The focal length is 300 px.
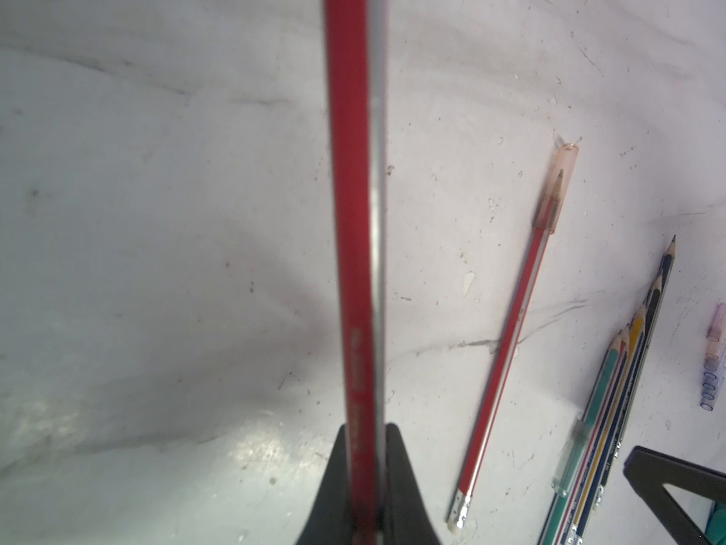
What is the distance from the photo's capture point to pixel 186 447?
9.8cm

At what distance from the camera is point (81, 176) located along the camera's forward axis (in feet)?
0.261

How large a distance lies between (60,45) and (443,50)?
124 mm

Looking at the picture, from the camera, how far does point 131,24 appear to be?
0.081m

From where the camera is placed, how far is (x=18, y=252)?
0.076 metres

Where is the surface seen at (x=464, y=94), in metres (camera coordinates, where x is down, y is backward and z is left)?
(-0.074, -0.134, -0.046)

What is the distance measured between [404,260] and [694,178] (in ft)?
1.085

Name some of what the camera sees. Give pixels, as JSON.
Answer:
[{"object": "held pencil", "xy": [358, 236]}]

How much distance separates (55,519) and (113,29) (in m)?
0.122

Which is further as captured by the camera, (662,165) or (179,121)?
(662,165)

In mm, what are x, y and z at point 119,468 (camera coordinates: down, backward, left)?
(52, -90, 70)

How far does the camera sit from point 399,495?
0.067m

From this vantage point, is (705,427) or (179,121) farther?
(705,427)

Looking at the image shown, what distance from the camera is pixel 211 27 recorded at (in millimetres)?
88

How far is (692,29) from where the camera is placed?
23.8 cm

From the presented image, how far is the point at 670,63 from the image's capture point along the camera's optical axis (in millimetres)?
226

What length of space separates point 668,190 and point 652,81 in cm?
8.5
